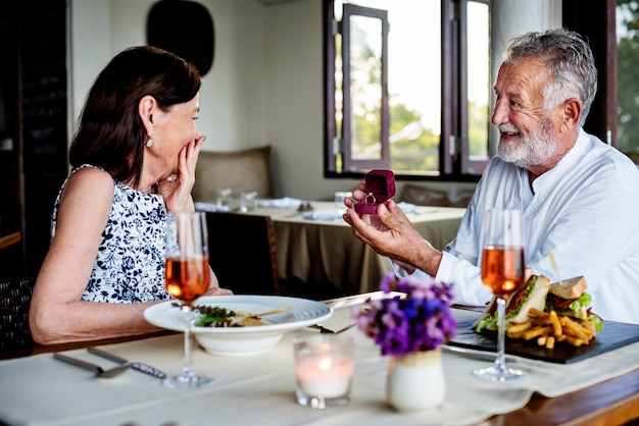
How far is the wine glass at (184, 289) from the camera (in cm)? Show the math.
Endpoints: (187, 212), (187, 388)
Real size: about 25.7 cm
Size in the image = 388 - 212 = 176 px
Focal length: about 790 px
Distance = focal length * real size / size in the image = 790 * 25.7 / 176 = 115.4 cm
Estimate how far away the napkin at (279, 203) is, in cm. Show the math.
Endpoints: (256, 202), (301, 202)
Real size: about 28.9 cm
Size in the image = 301 - 256 = 45 px
Distance = focal length * real size / size in the image = 790 * 28.9 / 45 = 507.4 cm
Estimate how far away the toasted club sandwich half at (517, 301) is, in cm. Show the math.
Endpoints: (474, 329), (550, 281)
Real size: about 16.4 cm
Size in the image = sqrt((550 - 474)^2 + (329 - 281)^2) = 90 px
Distance = focal length * real size / size in the image = 790 * 16.4 / 90 = 144.0 cm
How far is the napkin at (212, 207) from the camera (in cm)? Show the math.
Endpoints: (194, 206), (229, 209)
Real size: about 21.6 cm
Size in the image = sqrt((229 - 194)^2 + (209 - 206)^2) = 35 px
Distance = focal length * real size / size in the image = 790 * 21.6 / 35 = 487.5 cm
